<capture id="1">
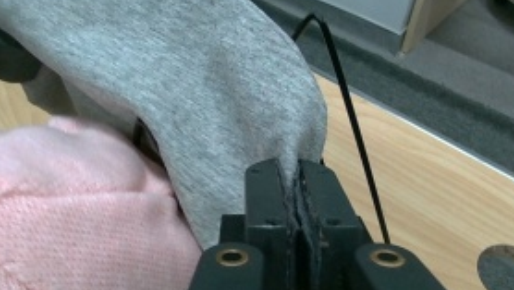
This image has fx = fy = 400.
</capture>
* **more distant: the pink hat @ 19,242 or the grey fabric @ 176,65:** The grey fabric.
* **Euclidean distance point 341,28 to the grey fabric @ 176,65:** 146 cm.
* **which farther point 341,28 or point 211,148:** Point 341,28.
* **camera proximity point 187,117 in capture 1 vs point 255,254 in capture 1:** Point 255,254 in capture 1.
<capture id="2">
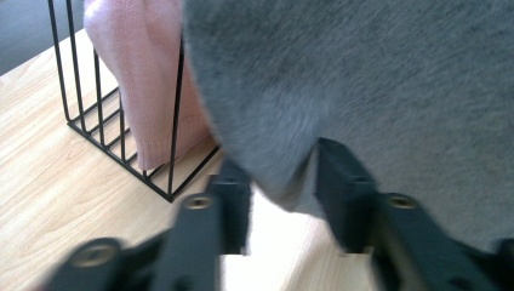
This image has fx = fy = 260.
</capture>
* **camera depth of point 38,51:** 131 cm.
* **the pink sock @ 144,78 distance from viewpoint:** 16 cm.
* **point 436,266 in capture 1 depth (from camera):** 28 cm.
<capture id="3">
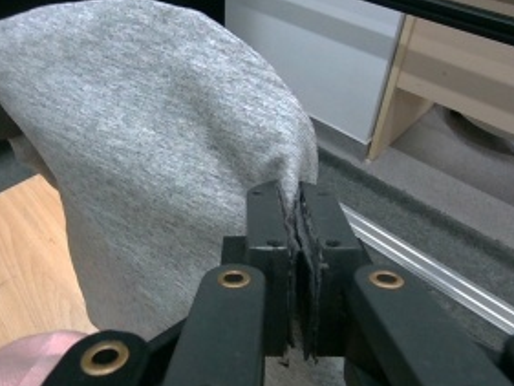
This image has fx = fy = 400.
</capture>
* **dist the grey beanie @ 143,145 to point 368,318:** 9 cm.
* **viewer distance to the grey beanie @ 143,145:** 13 cm.
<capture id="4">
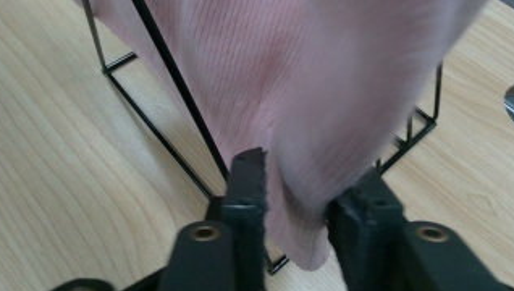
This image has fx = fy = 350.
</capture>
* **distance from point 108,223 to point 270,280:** 10 cm.
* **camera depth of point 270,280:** 20 cm.
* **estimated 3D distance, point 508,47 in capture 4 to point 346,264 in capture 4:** 30 cm.
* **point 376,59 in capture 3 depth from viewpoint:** 128 cm.
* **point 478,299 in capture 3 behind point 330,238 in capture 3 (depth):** 103 cm.
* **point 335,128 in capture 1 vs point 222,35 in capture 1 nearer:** Point 222,35 in capture 1.
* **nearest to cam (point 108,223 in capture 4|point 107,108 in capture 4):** Point 108,223 in capture 4.
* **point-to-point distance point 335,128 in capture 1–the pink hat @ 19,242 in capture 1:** 32 cm.
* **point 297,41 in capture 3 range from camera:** 145 cm.
